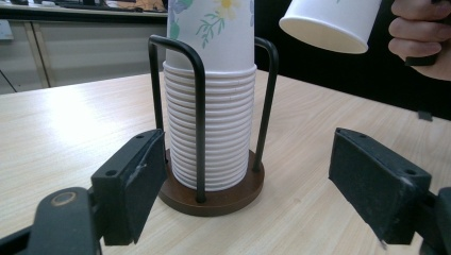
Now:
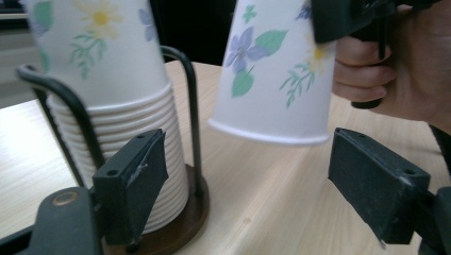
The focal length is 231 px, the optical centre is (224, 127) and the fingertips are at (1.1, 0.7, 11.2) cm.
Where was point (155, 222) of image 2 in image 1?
[221, 183]
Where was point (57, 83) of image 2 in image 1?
[187, 46]
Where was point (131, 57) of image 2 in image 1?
[238, 37]
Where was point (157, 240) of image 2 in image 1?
[221, 198]
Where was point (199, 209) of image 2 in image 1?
[256, 182]
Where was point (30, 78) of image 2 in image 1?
[166, 41]
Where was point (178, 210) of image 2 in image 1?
[239, 178]
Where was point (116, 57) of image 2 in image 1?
[229, 34]
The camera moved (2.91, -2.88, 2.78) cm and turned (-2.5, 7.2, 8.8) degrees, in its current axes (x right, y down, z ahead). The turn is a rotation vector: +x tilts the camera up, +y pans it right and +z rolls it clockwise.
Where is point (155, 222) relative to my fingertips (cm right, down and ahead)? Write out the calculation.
In image 1: (221, 183)
Lens distortion: small
With the camera's turn undone = (221, 183) rotated by (2.5, -7.2, -8.8) degrees = (200, 175)
Shift in y = 175 - 222 = -47 px
Pixels from centre = 175 - 127 = 48 px
Depth = (focal length * move down - pixels from centre * move ahead) / shift = (231 * (-2.88) - 48 * 2.78) / (-47) = (-665.28 - 133.44) / (-47) = -798.72 / (-47) = 17.0 cm
Right of the camera = (x - centre x) * depth / focal length = (155 - 224) * 17.0 / 231 = -5.1 cm
Down from the camera = (y - centre y) * depth / focal length = (222 - 127) * 17.0 / 231 = 7.0 cm
Offset = (right, down, depth) - fingertips = (-5.1, 7.0, 17.0) - (1.1, 0.7, 11.2) = (-6.2, 6.3, 5.8) cm
Is that point where the fingertips would close? no
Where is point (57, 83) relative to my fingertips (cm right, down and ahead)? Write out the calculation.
In image 1: (187, 46)
Lens distortion: small
With the camera's turn undone = (187, 46) rotated by (2.5, -7.2, -8.8) degrees = (142, 41)
Shift in x = 142 - 57 = 85 px
Pixels from centre = 142 - 224 = -82 px
Depth = (focal length * move right - pixels from centre * move ahead) / shift = (231 * 2.91 - (-82) * 2.78) / 85 = (672.21 - (-227.96)) / 85 = 900.17 / 85 = 10.6 cm
Right of the camera = (x - centre x) * depth / focal length = (57 - 224) * 10.6 / 231 = -7.7 cm
Down from the camera = (y - centre y) * depth / focal length = (83 - 127) * 10.6 / 231 = -2.0 cm
Offset = (right, down, depth) - fingertips = (-7.7, -2.0, 10.6) - (1.1, 0.7, 11.2) = (-8.8, -2.7, -0.6) cm
Is that point where the fingertips would close? no
